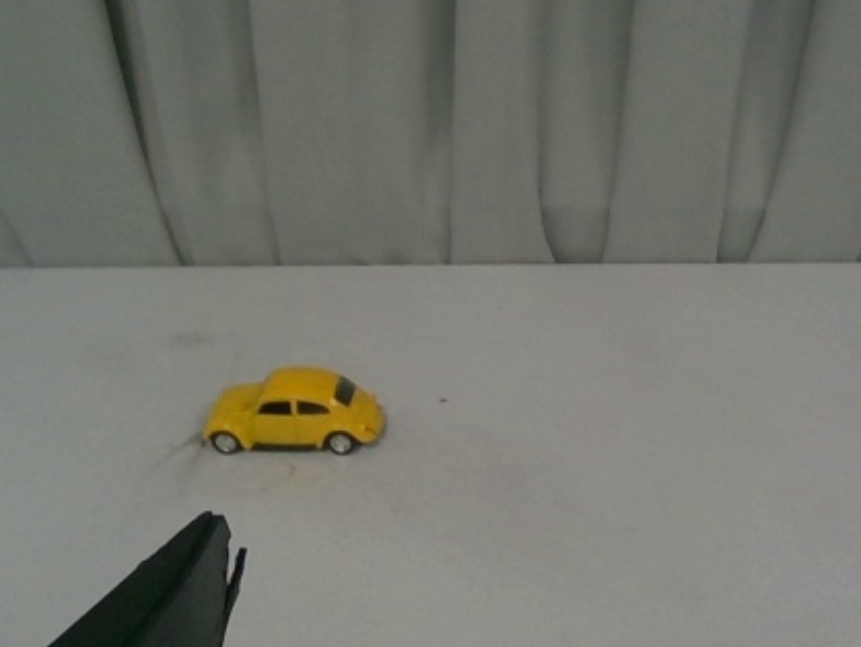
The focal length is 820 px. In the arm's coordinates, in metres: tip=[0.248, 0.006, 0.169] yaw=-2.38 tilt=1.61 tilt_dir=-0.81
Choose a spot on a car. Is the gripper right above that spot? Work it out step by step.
Car: at (303, 406)
Spot straight below the gripper: below the picture
Offset right in the picture: about -0.107 m
Offset up in the picture: about 0.331 m
Picture right, in the arm's axes = (cos(yaw), sin(yaw)) = (cos(-2.38), sin(-2.38)) = (-0.724, -0.690)
Picture up, in the arm's axes = (-sin(yaw), cos(yaw)) = (0.690, -0.724)
Move = offset right * picture right + offset up * picture up = -0.107 * (-0.724, -0.690) + 0.331 * (0.690, -0.724) = (0.306, -0.166) m
Goal = tip + move = (0.248, 0.006) + (0.306, -0.166) = (0.554, -0.160) m
Length of the move = sqrt(0.306^2 + (-0.166)^2) = 0.348 m
Lined up (within 0.02 m)? 0.348 >= 0.02, so no
